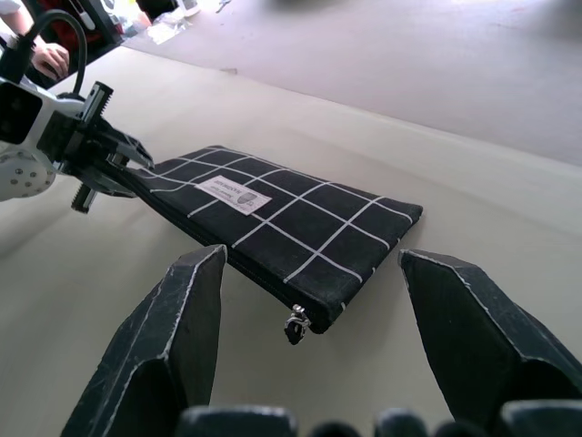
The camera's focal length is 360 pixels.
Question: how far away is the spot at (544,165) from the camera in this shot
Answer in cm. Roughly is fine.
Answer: It's roughly 24 cm from the lens.

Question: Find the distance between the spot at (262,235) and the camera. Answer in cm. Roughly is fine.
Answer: Close to 20 cm.

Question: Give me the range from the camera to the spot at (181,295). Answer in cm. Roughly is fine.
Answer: Close to 7 cm.

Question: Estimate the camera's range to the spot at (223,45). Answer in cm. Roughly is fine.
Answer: It's 54 cm away.

